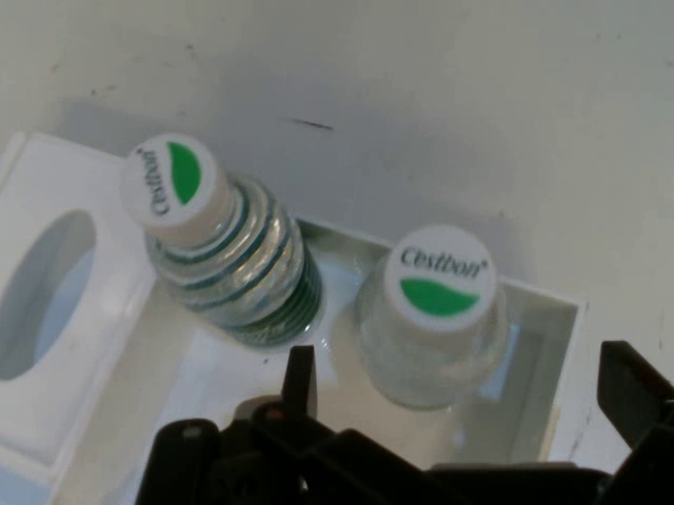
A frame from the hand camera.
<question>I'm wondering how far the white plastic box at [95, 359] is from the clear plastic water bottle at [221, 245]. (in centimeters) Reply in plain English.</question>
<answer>~12.2 centimetres</answer>
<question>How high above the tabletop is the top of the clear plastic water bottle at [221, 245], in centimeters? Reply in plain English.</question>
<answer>Its top is 19.4 centimetres up.</answer>
